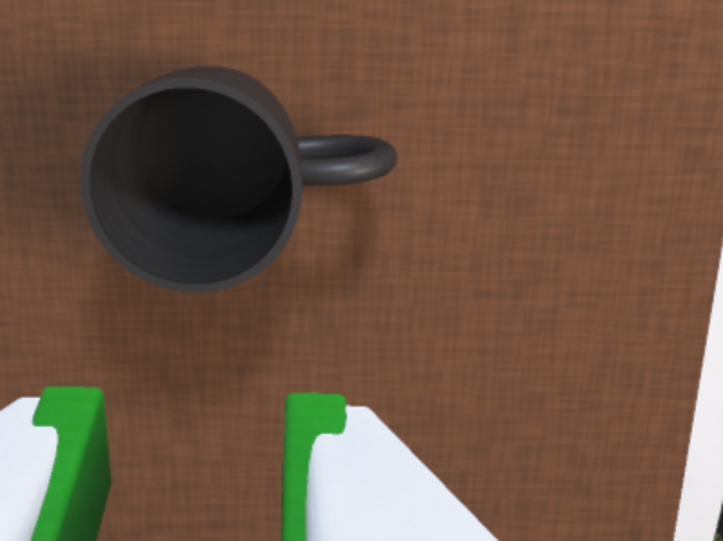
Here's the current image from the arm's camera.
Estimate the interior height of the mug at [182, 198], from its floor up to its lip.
About 6.8 centimetres.
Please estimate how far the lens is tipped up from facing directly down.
About 20 deg.
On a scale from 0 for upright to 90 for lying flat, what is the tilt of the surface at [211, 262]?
About 2 deg.
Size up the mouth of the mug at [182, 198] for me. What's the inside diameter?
About 7.1 centimetres.
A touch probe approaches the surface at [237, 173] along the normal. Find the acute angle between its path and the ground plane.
About 90 deg.
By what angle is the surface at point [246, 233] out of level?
About 85 deg.
